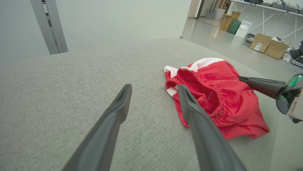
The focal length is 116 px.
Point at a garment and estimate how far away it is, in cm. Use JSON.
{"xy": [220, 102], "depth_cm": 18.2}
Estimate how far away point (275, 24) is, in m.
2.500
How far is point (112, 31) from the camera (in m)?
0.646
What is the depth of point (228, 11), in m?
3.067
